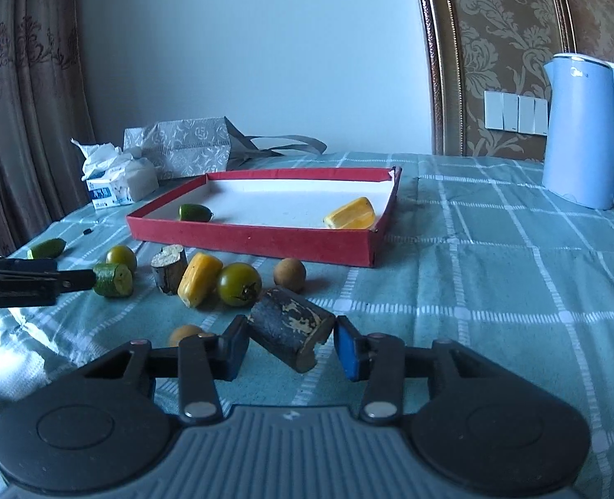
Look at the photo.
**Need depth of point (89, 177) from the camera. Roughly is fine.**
Around 52 centimeters.

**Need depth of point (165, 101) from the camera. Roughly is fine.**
Around 87 centimeters.

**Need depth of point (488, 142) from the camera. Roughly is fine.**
Around 60 centimeters.

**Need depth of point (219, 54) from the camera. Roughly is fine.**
Around 75 centimeters.

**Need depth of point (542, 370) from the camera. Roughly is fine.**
Around 14 centimeters.

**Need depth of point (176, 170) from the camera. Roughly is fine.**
Around 60 centimeters.

